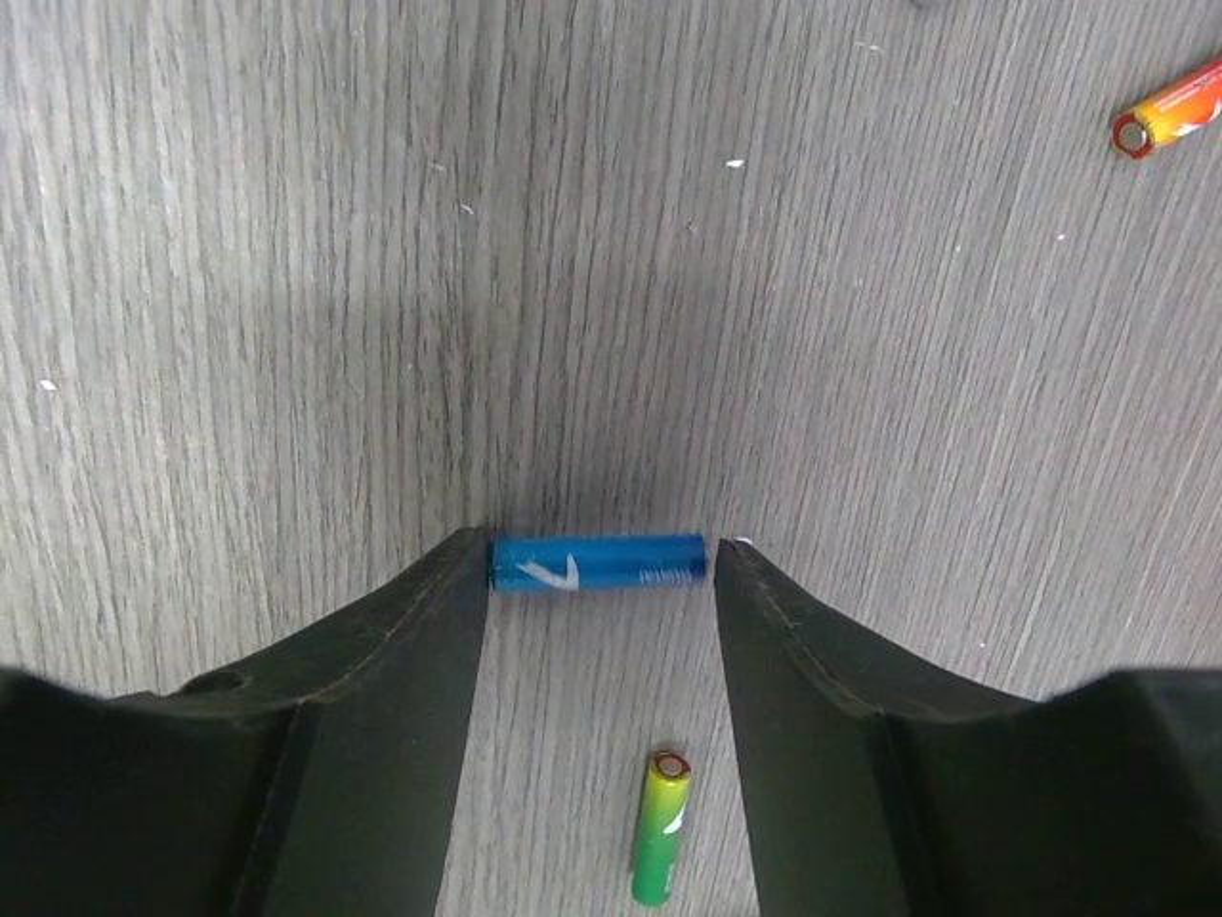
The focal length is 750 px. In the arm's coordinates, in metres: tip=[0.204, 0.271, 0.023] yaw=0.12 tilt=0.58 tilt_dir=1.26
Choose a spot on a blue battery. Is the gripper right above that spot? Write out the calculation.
Blue battery: at (527, 564)
Spot straight below the gripper: (599, 547)
Gap right in the image: about -0.014 m
Gap up in the image: about -0.002 m
Image right, in the arm's axes = (cos(yaw), sin(yaw)) = (cos(0.12), sin(0.12)) = (0.993, 0.120)
Image up, in the arm's axes = (-sin(yaw), cos(yaw)) = (-0.120, 0.993)
Move = gap right * image right + gap up * image up = -0.014 * (0.993, 0.120) + (-0.002) * (-0.120, 0.993) = (-0.014, -0.004) m
Goal = tip + move = (0.204, 0.271) + (-0.014, -0.004) = (0.190, 0.267) m
Length of the move = sqrt((-0.014)^2 + (-0.004)^2) = 0.015 m
Lined up (within 0.02 m)? 0.015 < 0.02, so yes
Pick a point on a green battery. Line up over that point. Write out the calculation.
Green battery: at (669, 778)
Spot straight below the gripper: (599, 547)
Gap right in the image: about 0.017 m
Gap up in the image: about -0.065 m
Image right, in the arm's axes = (cos(yaw), sin(yaw)) = (cos(0.12), sin(0.12)) = (0.993, 0.120)
Image up, in the arm's axes = (-sin(yaw), cos(yaw)) = (-0.120, 0.993)
Move = gap right * image right + gap up * image up = 0.017 * (0.993, 0.120) + (-0.065) * (-0.120, 0.993) = (0.025, -0.063) m
Goal = tip + move = (0.204, 0.271) + (0.025, -0.063) = (0.229, 0.208) m
Length of the move = sqrt(0.025^2 + (-0.063)^2) = 0.068 m
Already lined up (within 0.02 m)? 0.068 >= 0.02, so no
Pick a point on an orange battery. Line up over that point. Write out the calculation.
Orange battery: at (1186, 106)
Spot straight below the gripper: (599, 547)
Gap right in the image: about 0.117 m
Gap up in the image: about 0.084 m
Image right, in the arm's axes = (cos(yaw), sin(yaw)) = (cos(0.12), sin(0.12)) = (0.993, 0.120)
Image up, in the arm's axes = (-sin(yaw), cos(yaw)) = (-0.120, 0.993)
Move = gap right * image right + gap up * image up = 0.117 * (0.993, 0.120) + 0.084 * (-0.120, 0.993) = (0.106, 0.097) m
Goal = tip + move = (0.204, 0.271) + (0.106, 0.097) = (0.310, 0.368) m
Length of the move = sqrt(0.106^2 + 0.097^2) = 0.144 m
Already lined up (within 0.02 m)? 0.144 >= 0.02, so no
